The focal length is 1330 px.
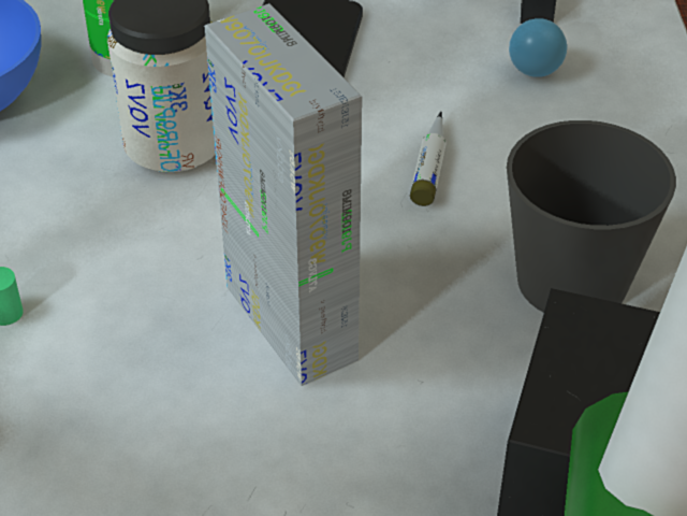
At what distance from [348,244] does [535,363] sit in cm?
11.3

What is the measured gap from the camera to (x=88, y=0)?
35.17 inches

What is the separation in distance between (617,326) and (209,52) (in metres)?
0.242

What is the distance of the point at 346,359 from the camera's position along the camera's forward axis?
733 mm

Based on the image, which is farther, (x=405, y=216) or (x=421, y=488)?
(x=405, y=216)

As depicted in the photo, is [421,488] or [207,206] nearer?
[421,488]

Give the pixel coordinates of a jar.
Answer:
(162, 82)

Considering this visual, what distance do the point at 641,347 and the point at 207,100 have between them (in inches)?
12.85

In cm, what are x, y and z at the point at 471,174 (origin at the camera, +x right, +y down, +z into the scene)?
(8.2, -5.3, 85.5)

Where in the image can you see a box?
(288, 188)

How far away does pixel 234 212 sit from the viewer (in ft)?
2.355

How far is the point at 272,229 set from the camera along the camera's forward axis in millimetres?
675

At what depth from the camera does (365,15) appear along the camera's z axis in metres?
0.984

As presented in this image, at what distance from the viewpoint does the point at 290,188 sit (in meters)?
0.632

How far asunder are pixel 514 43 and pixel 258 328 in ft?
0.963

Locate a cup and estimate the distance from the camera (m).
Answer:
[585,192], 0.783 m

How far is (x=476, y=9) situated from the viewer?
990 mm

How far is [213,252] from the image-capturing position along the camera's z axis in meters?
0.803

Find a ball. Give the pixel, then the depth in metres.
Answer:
(538, 47), 0.901 metres

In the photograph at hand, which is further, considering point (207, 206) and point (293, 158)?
point (207, 206)

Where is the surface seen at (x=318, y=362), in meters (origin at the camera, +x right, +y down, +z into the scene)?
(-0.014, 0.057, 0.721)
